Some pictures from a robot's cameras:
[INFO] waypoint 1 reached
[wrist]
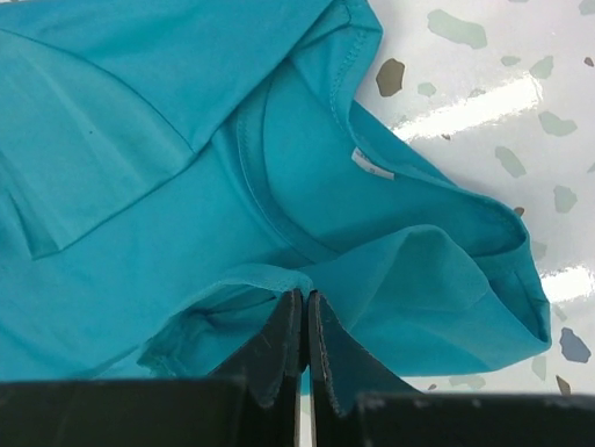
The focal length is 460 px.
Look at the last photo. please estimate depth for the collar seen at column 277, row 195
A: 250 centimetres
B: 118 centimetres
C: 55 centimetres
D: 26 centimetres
D
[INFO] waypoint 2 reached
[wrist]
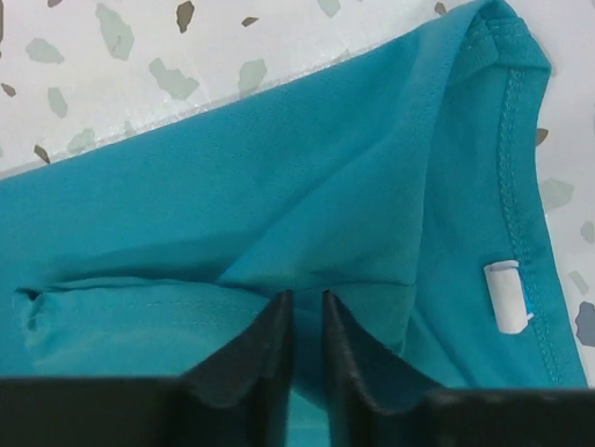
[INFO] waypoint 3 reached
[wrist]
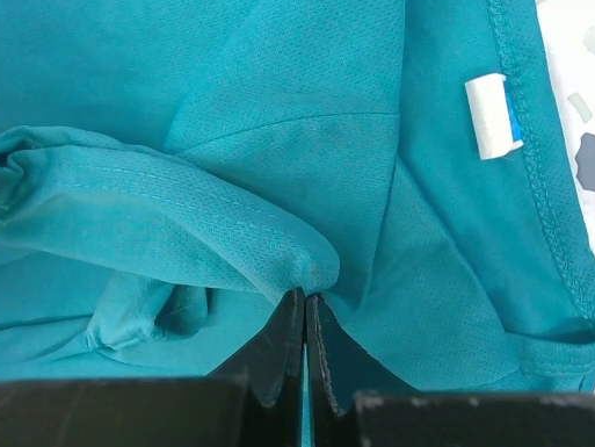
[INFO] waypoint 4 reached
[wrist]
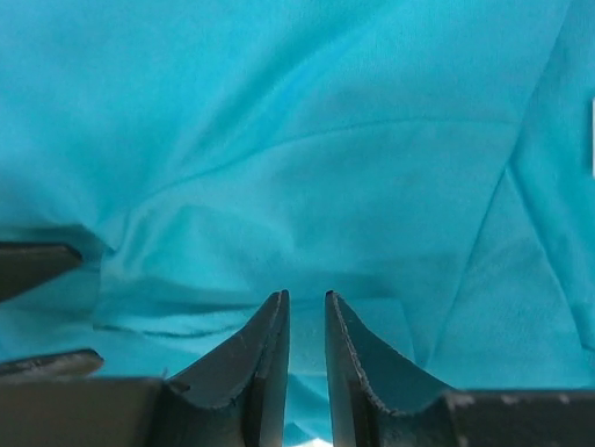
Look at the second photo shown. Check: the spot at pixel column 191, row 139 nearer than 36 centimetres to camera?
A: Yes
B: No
A
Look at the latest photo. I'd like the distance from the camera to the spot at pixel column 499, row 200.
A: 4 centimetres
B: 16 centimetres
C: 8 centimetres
B
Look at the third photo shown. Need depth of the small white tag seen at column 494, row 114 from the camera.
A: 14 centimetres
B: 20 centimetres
A
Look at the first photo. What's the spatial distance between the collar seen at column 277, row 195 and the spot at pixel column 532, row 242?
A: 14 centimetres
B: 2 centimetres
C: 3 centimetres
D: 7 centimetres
A
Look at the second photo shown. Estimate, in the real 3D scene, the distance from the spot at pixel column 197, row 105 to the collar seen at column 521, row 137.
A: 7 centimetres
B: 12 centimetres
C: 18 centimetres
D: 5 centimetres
B
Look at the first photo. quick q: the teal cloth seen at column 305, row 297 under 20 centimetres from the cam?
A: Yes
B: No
A
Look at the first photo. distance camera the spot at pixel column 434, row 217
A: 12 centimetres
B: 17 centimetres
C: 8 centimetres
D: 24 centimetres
D
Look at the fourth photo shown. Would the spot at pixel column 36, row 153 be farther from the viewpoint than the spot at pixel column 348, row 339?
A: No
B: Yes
B
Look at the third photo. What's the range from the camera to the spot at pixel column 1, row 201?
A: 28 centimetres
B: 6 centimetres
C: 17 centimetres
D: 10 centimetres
C
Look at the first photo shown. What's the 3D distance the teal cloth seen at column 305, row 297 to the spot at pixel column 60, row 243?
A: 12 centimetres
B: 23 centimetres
B
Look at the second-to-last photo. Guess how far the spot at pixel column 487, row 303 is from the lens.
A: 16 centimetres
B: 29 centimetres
A
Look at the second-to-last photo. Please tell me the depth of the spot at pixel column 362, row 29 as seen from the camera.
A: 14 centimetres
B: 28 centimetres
A
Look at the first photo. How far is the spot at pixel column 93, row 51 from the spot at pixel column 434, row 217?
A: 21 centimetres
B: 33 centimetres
A
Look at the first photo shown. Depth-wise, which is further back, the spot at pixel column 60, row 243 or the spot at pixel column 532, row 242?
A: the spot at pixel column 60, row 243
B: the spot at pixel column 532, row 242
A
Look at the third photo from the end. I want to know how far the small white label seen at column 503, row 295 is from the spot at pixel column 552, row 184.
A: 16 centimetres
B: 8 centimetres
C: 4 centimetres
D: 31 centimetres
C
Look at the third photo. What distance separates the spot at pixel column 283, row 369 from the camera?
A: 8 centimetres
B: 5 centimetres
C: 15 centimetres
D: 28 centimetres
A
